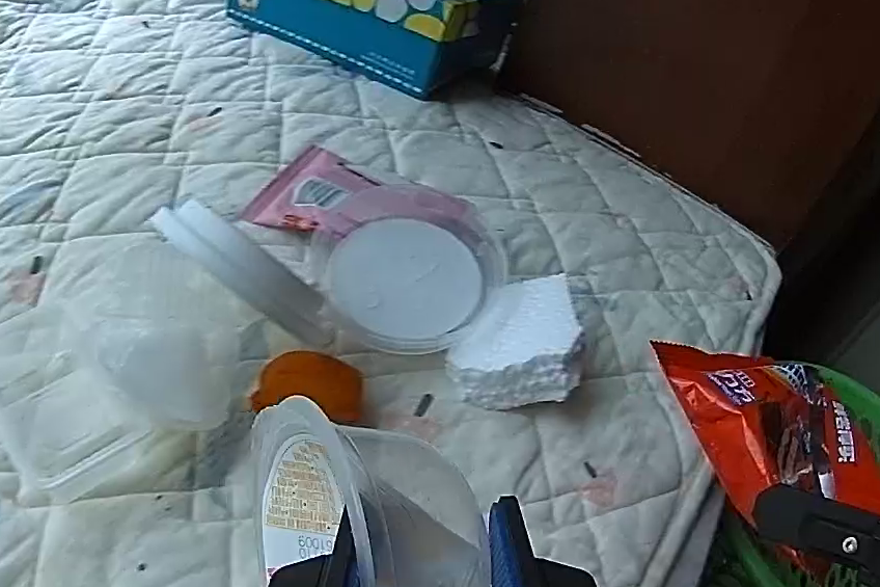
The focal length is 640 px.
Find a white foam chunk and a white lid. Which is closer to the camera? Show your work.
White foam chunk: pixel (521, 346), depth ≈ 29.4 cm
White lid: pixel (240, 267), depth ≈ 22.8 cm
Depths: 22.8 < 29.4
Closer to the camera: white lid
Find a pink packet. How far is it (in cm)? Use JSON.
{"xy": [323, 188], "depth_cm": 35.3}
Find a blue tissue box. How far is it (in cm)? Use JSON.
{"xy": [377, 10], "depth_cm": 44.3}
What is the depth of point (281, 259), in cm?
34.0
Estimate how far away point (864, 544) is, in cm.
15.1
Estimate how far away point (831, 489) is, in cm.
19.0
